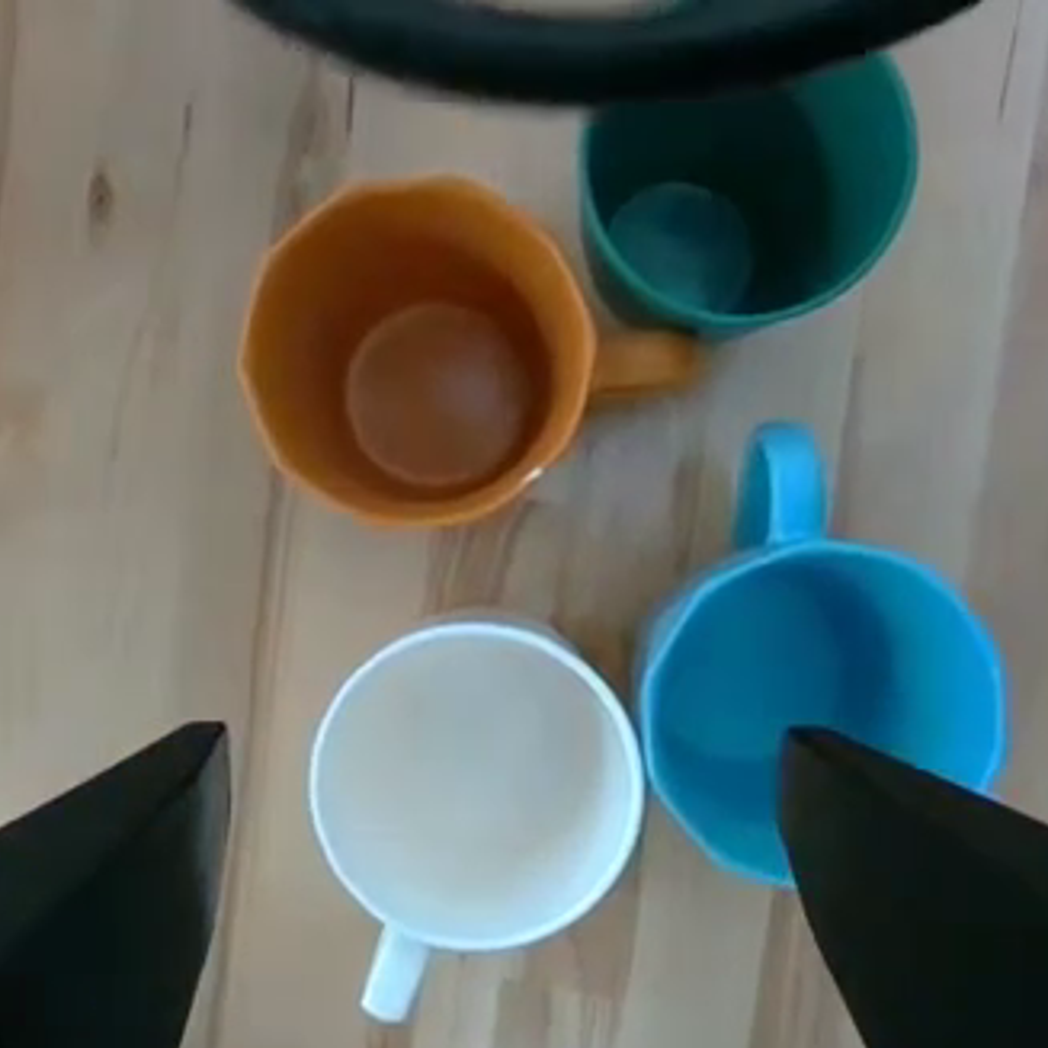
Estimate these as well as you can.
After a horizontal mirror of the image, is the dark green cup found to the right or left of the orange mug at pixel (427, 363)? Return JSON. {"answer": "left"}
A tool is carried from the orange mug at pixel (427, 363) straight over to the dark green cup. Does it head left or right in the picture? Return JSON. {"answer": "right"}
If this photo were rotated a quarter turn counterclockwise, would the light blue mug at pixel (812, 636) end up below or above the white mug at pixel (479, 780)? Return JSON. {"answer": "above"}
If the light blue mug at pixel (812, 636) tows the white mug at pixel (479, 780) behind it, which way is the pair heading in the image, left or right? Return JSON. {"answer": "right"}
